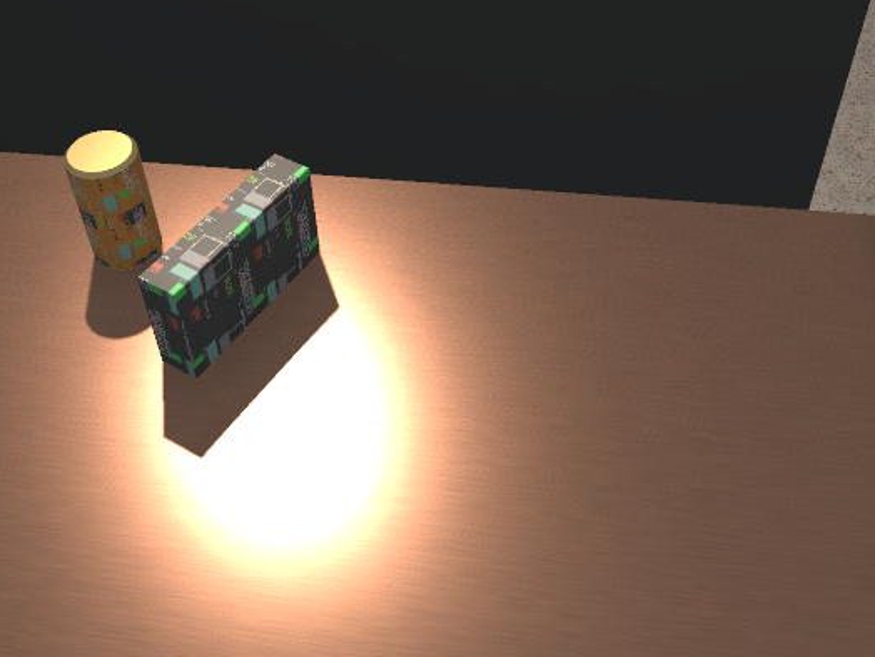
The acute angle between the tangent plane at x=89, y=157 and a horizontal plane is 0 degrees.
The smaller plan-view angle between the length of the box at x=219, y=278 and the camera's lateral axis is 58 degrees.
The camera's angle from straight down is 41 degrees.
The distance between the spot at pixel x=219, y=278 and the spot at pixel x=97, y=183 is 15 centimetres.
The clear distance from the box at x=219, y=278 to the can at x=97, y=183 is 9 centimetres.
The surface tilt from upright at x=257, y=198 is 90 degrees.
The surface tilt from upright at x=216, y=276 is 0 degrees.
